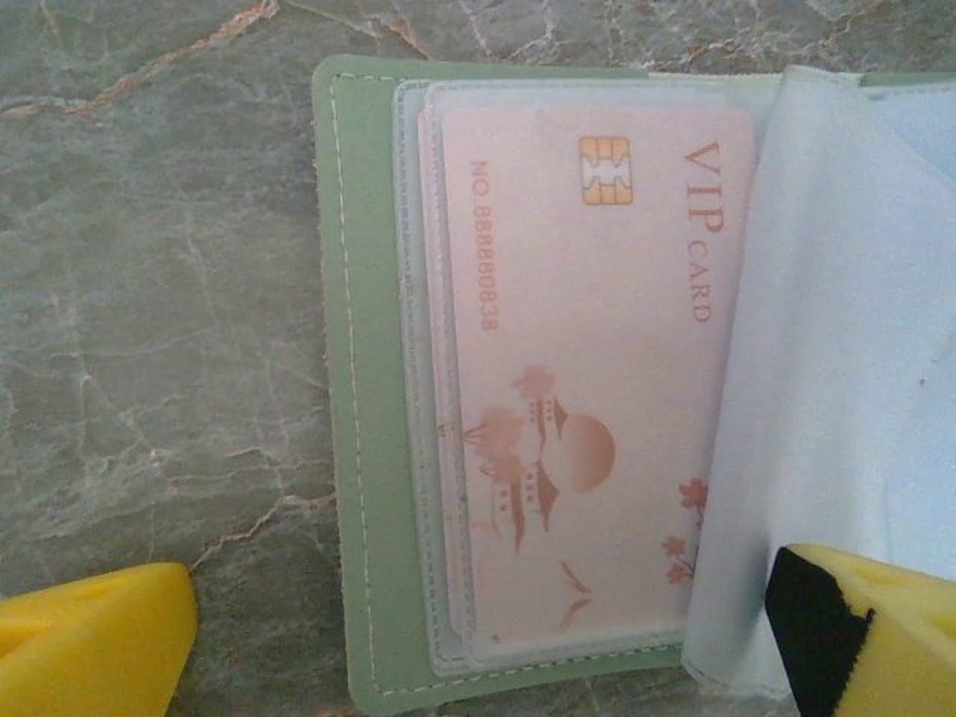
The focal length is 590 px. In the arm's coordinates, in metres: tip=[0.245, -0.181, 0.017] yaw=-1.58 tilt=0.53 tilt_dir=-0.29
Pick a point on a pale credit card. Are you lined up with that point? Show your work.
Pale credit card: at (595, 220)
Spot straight below the gripper: (478, 577)
Error right in the image ≈ 0.019 m
Error up in the image ≈ 0.057 m
Image right, in the arm's axes = (cos(yaw), sin(yaw)) = (cos(-1.58), sin(-1.58)) = (-0.009, -1.000)
Image up, in the arm's axes = (-sin(yaw), cos(yaw)) = (1.000, -0.009)
Move = error right · image right + error up · image up = 0.019 · (-0.009, -1.000) + 0.057 · (1.000, -0.009) = (0.057, -0.020) m
Goal = tip + move = (0.245, -0.181) + (0.057, -0.020) = (0.302, -0.201) m
Length of the move = √(0.057² + (-0.020)²) = 0.060 m
Lined up (within 0.02 m)? 0.060 ≥ 0.02, so no
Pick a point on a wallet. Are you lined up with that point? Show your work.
Wallet: at (632, 299)
Spot straight below the gripper: (478, 577)
Error right in the image ≈ 0.026 m
Error up in the image ≈ 0.044 m
Image right, in the arm's axes = (cos(yaw), sin(yaw)) = (cos(-1.58), sin(-1.58)) = (-0.009, -1.000)
Image up, in the arm's axes = (-sin(yaw), cos(yaw)) = (1.000, -0.009)
Move = error right · image right + error up · image up = 0.026 · (-0.009, -1.000) + 0.044 · (1.000, -0.009) = (0.044, -0.026) m
Goal = tip + move = (0.245, -0.181) + (0.044, -0.026) = (0.289, -0.207) m
Length of the move = √(0.044² + (-0.026)²) = 0.051 m
Lined up (within 0.02 m)? 0.051 ≥ 0.02, so no
